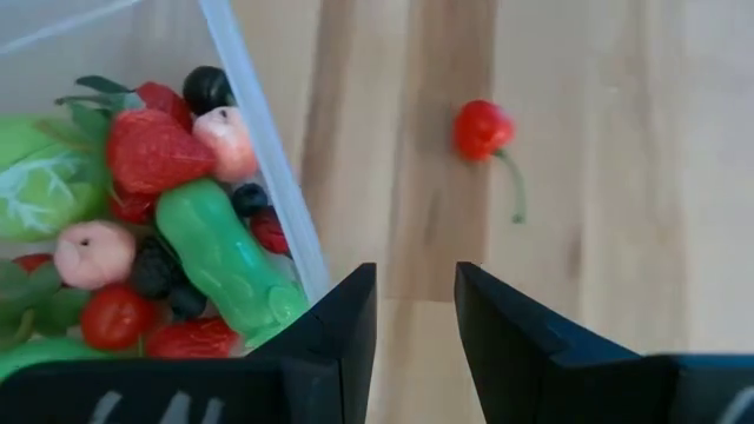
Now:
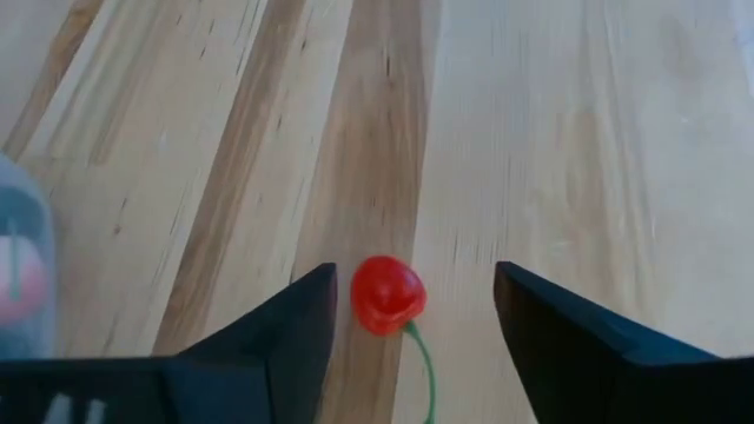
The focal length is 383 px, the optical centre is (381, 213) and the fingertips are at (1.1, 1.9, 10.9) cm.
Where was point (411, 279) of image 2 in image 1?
[502, 114]
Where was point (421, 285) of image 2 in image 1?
[509, 118]
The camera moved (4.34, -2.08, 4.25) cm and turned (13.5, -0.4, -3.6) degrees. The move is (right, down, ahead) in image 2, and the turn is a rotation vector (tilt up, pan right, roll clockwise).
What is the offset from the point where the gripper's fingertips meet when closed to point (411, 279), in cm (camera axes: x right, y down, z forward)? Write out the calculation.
Same point in image 1: (502, 114)
Lens distortion: small
Without the rotation = (502, 114) rotated by (-13.5, 0.4, 3.6) degrees = (504, 214)
Disparity in x = 504 − 411 = 93 px
Pixels from centre = 504 − 381 = 123 px
Depth = (focal length × move right − pixels from centre × move ahead) / disparity = (383 × 4.34 − 123 × 4.25) / 93 = (1662.22 − 522.75) / 93 = 1139.47 / 93 = 12.3 cm
Right of the camera = (x − centre x) × depth / focal length = (411 − 381) × 12.3 / 383 = 1.0 cm
Down from the camera = (y − centre y) × depth / focal length = (279 − 213) × 12.3 / 383 = 2.1 cm
From the fingertips = (right, down, depth) − fingertips = (1.0, 2.1, 12.3) − (1.1, 1.9, 10.9) = (-0.1, 0.2, 1.4) cm
Would closing now pinch that exact spot? maybe
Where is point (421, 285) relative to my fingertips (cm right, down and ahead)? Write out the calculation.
Same point in image 1: (509, 118)
Lens distortion: small
Without the rotation = (509, 118) rotated by (-13.5, 0.4, 3.6) degrees = (511, 218)
Disparity in x = 511 − 421 = 90 px
Pixels from centre = 511 − 381 = 130 px
Depth = (focal length × move right − pixels from centre × move ahead) / disparity = (383 × 4.34 − 130 × 4.25) / 90 = (1662.22 − 552.5) / 90 = 1109.72 / 90 = 12.3 cm
Right of the camera = (x − centre x) × depth / focal length = (421 − 381) × 12.3 / 383 = 1.3 cm
Down from the camera = (y − centre y) × depth / focal length = (285 − 213) × 12.3 / 383 = 2.3 cm
From the fingertips = (right, down, depth) − fingertips = (1.3, 2.3, 12.3) − (1.1, 1.9, 10.9) = (0.2, 0.4, 1.4) cm
Would closing now pinch that exact spot? maybe
